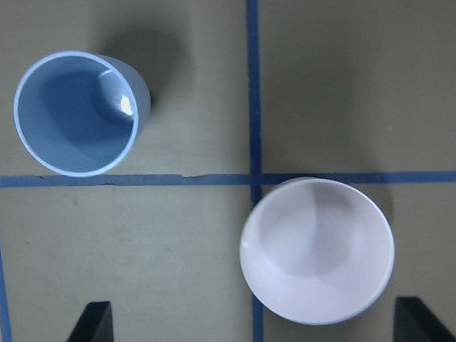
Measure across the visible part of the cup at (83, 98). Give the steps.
True size ≈ 8.7 cm
Edge pixels: (49, 168), (105, 55)
Apparent size = √((105 − 49)² + (168 − 55)²) = 126 px
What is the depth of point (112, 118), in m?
0.41
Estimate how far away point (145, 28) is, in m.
0.39
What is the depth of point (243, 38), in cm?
39.2
